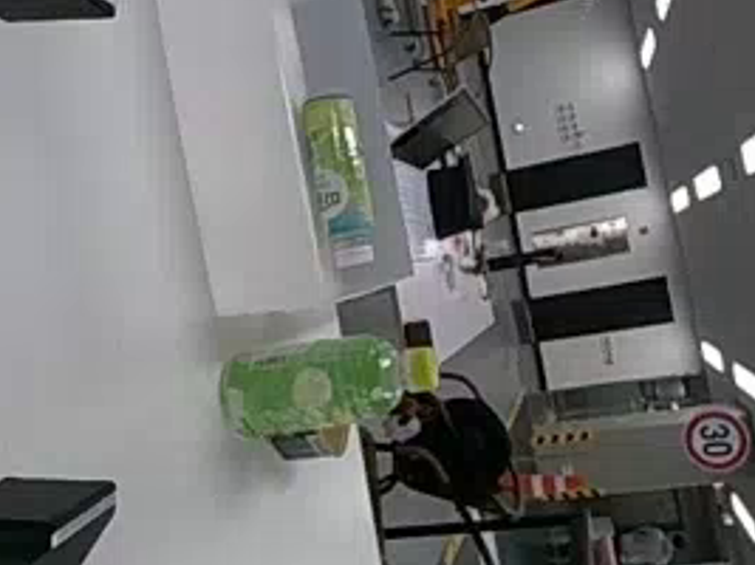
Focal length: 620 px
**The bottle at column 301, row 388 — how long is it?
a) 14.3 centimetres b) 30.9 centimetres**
a

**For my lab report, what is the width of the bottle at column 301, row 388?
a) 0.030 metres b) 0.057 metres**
b

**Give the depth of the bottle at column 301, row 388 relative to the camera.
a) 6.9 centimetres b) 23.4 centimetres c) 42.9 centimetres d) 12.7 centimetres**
c

